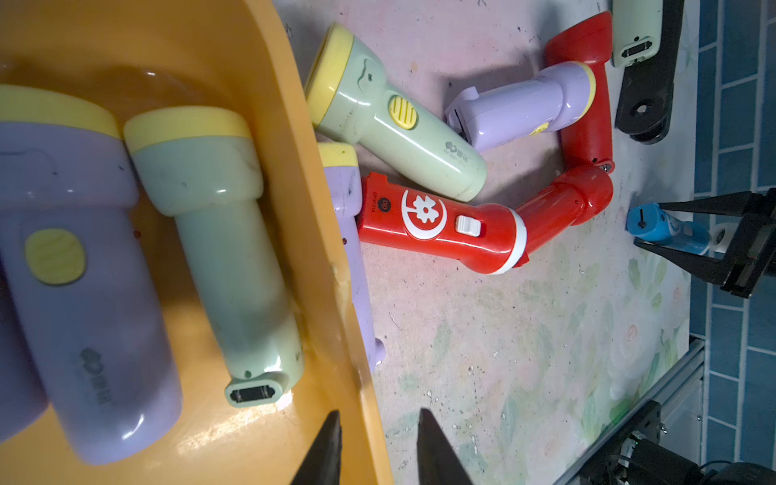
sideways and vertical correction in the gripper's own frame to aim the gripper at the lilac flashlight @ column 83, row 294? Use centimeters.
You'd move 10.1 cm left and 3.7 cm up.
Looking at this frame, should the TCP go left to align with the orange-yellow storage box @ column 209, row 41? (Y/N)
Y
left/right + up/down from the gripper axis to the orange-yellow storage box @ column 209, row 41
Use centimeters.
Go 6.6 cm left and 11.1 cm up.
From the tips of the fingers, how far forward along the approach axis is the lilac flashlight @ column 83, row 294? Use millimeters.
I'd say 16 mm.
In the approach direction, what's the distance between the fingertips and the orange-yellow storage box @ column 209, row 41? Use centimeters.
Looks like 6.8 cm.
